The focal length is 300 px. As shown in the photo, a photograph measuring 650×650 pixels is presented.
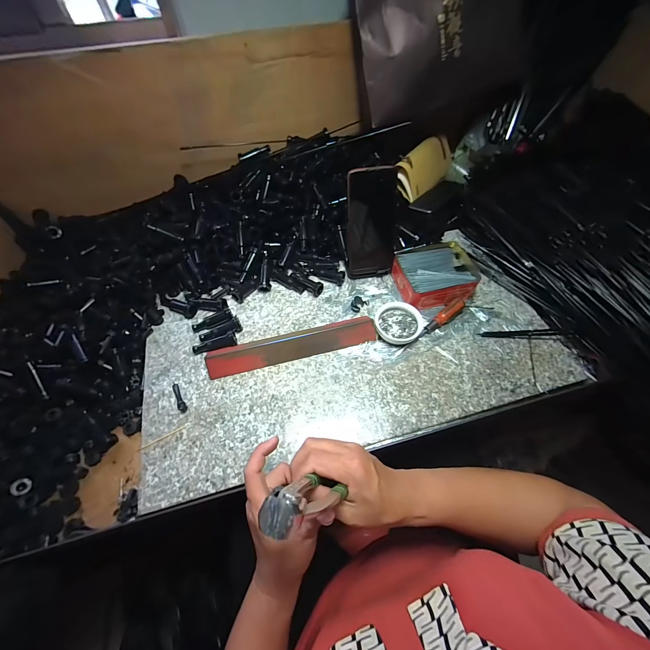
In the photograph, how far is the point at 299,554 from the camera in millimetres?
277

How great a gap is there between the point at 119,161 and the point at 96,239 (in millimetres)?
164

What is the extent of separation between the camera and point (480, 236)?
580 millimetres

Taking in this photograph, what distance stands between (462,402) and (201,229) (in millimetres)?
509

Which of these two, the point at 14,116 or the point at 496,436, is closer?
the point at 14,116

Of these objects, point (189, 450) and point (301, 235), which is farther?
point (301, 235)

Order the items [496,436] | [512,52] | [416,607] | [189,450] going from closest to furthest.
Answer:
[416,607]
[189,450]
[512,52]
[496,436]

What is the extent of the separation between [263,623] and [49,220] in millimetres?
806

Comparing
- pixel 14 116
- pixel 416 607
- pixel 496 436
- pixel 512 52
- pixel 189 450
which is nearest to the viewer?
pixel 416 607

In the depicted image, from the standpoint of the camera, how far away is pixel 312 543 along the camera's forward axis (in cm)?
28.2

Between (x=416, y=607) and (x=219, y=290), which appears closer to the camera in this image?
(x=416, y=607)

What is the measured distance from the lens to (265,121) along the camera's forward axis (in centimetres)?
59.3

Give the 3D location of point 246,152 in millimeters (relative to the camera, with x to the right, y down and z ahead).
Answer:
(-160, -353, 616)

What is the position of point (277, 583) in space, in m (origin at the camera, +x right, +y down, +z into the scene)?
(-0.044, 0.239, 0.279)

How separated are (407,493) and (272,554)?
0.463 feet

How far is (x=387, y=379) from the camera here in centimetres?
45.1

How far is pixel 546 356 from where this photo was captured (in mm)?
471

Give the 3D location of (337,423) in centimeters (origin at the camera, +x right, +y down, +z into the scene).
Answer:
(1.7, 13.7, 41.6)

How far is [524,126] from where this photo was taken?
0.626m

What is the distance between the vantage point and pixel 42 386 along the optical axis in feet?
1.386

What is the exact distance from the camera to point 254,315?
518 mm

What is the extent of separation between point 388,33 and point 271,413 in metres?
0.614

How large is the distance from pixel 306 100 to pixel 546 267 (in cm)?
53.4
